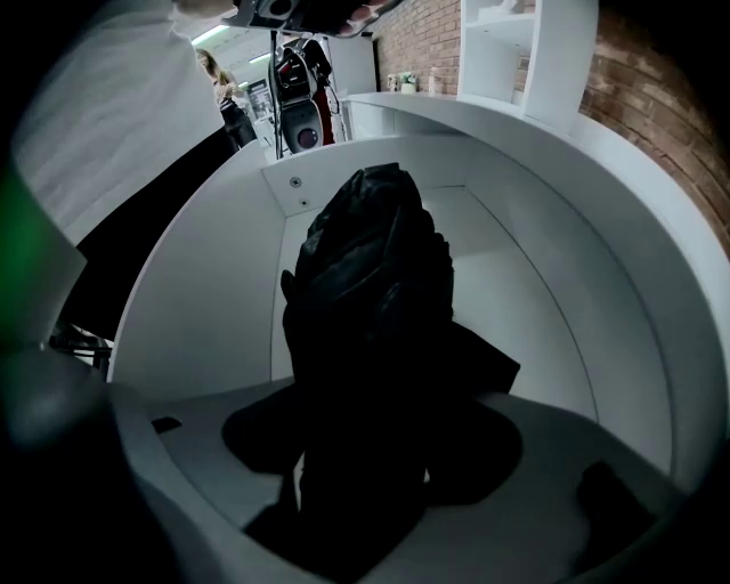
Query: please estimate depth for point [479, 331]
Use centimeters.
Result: 12.1 centimeters.
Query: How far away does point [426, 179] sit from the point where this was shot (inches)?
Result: 7.8 inches.
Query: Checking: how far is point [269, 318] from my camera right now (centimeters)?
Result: 14.5 centimeters.
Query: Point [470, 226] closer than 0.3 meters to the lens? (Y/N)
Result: Y.
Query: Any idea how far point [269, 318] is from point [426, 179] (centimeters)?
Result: 24.9 centimeters.
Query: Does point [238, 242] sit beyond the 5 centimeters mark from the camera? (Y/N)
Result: Y.
